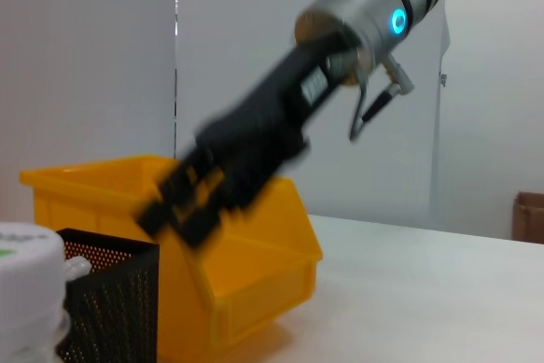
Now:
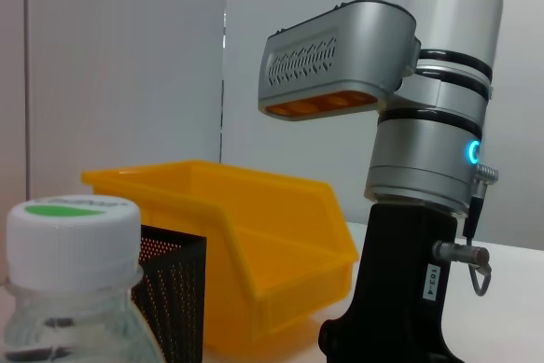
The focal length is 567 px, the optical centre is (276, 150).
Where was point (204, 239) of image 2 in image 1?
[157, 246]
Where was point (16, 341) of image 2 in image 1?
out of view
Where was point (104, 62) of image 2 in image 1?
[45, 52]
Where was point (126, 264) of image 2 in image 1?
[47, 316]
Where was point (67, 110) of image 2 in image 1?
[4, 104]
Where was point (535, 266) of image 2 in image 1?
[496, 255]
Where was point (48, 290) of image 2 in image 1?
out of view
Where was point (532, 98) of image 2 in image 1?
[483, 85]
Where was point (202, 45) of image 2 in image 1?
[153, 32]
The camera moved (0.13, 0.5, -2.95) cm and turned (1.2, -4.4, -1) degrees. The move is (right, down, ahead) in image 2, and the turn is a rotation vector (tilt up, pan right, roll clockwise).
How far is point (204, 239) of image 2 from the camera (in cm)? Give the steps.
In image 1: (157, 246)
Lens distortion: small
Corrected for the turn = (157, 246) rotated by (-1.2, 4.4, 1) degrees = (200, 255)
Shift in y = 255 − 239 = 16 px
Pixels from centre = 255 − 150 = 105 px
Depth = (focal length × move down − pixels from centre × move ahead) ÷ shift = (567 × 0.5 − 105 × (-2.95)) ÷ 16 = (283.5 − (-309.75)) ÷ 16 = 593.25 ÷ 16 = 37.1 cm
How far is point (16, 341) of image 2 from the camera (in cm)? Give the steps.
In image 1: out of view, so can't triangulate
Depth by eye ≈ 13.6 cm
